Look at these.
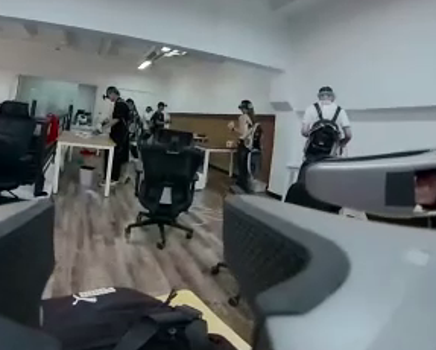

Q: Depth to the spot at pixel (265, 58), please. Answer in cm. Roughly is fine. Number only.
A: 359
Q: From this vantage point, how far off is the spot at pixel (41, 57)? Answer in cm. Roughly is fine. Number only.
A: 343
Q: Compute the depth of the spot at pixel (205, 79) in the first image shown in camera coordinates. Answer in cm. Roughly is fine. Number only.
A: 575
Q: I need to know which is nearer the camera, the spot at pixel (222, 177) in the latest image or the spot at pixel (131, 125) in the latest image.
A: spot at pixel (131, 125) in the latest image
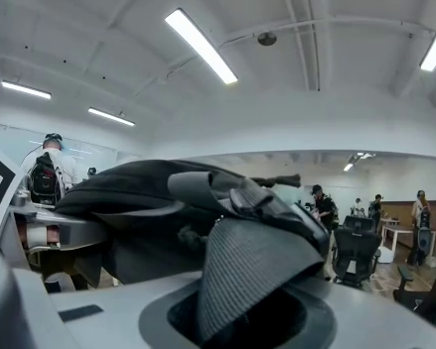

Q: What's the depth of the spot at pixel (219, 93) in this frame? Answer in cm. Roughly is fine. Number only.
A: 370
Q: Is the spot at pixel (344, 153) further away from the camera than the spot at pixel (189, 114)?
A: No
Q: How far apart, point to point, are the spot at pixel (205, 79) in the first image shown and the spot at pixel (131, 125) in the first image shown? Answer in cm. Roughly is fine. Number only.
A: 300
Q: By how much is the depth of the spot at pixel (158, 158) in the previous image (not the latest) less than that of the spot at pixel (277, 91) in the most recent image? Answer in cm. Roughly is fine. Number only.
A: 102
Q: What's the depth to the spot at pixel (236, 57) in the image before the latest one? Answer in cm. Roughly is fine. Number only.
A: 327
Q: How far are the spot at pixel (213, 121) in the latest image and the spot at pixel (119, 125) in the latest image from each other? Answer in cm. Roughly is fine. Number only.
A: 316
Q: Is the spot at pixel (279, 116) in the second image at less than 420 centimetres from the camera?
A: Yes
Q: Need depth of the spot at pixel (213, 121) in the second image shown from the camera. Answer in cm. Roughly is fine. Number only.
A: 389
